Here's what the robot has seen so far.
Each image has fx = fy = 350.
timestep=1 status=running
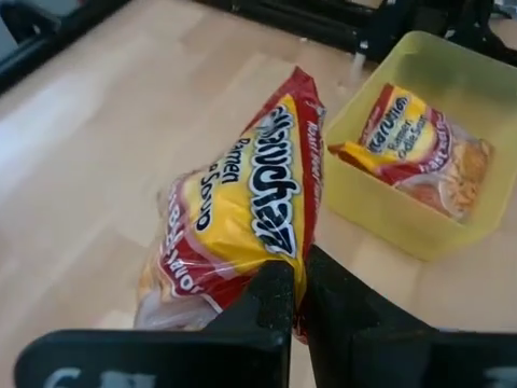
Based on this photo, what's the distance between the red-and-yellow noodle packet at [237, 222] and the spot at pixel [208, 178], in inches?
1.0

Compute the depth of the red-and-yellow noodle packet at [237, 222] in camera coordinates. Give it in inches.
4.2

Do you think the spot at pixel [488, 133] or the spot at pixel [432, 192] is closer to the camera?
spot at pixel [432, 192]

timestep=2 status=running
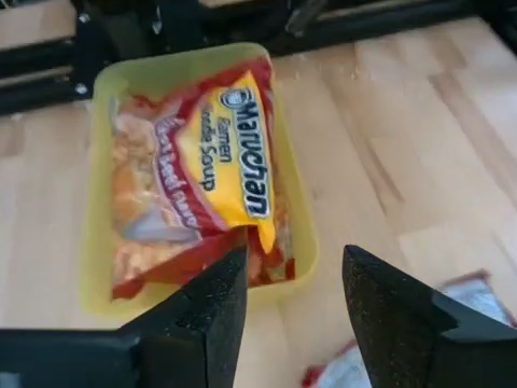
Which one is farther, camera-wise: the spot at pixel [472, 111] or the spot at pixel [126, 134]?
spot at pixel [472, 111]

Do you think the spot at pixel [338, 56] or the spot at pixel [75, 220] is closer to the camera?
spot at pixel [75, 220]

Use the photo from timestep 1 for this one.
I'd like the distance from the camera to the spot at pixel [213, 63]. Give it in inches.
15.6

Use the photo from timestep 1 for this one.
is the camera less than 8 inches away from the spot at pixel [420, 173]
no

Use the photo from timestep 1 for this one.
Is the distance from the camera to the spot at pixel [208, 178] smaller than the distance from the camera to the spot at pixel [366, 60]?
yes

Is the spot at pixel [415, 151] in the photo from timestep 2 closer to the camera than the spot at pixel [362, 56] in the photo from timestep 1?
yes

